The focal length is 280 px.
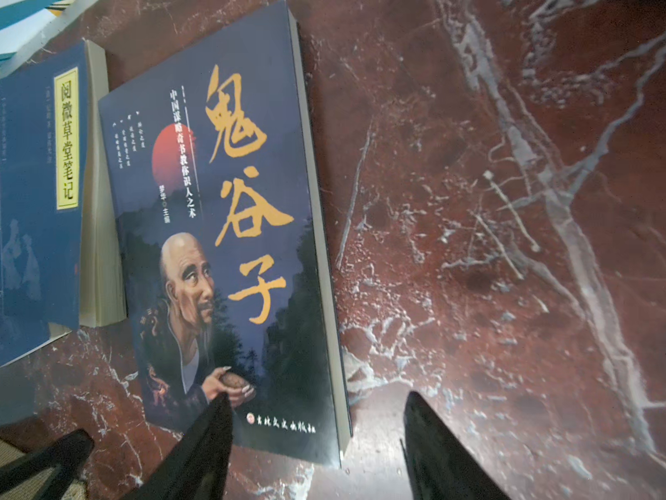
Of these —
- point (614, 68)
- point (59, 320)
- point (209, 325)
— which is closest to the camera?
point (614, 68)

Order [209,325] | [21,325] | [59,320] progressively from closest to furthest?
[209,325]
[59,320]
[21,325]

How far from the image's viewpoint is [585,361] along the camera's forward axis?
0.394 ft

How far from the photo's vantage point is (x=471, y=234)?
12.8 cm

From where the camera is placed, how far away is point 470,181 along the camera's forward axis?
127mm

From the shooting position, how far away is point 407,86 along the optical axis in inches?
5.16

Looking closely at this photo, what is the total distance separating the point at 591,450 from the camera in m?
0.123

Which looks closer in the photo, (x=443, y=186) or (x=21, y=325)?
(x=443, y=186)

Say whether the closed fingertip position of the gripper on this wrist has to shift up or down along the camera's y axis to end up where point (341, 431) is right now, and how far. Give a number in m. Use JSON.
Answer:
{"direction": "down", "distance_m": 0.035}

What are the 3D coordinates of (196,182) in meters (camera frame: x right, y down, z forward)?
(-0.080, -0.036, 0.157)

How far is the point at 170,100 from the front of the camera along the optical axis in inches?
6.23

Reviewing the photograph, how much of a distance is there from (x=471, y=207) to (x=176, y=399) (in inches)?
7.97

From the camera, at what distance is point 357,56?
0.137 m

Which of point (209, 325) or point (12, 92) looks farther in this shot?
point (12, 92)

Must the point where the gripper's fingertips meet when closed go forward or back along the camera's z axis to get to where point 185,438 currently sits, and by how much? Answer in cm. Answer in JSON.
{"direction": "back", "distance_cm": 2.4}

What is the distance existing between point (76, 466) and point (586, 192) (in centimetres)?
27.4

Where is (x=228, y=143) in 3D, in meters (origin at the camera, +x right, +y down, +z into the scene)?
(-0.057, -0.054, 0.147)

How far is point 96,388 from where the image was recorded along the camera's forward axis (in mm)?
228

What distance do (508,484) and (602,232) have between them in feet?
0.359

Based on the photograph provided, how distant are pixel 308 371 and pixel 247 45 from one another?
15.7 cm

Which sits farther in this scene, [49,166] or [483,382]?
[49,166]

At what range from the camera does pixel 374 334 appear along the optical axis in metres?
0.147

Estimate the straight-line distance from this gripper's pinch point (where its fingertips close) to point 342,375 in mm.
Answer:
60

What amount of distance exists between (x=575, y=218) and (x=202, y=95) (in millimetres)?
185

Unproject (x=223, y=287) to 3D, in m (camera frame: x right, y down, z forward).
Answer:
(-0.064, 0.020, 0.158)

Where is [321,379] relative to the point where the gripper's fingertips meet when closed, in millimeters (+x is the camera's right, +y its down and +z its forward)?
(0, 10, 43)

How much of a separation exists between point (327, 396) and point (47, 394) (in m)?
0.303
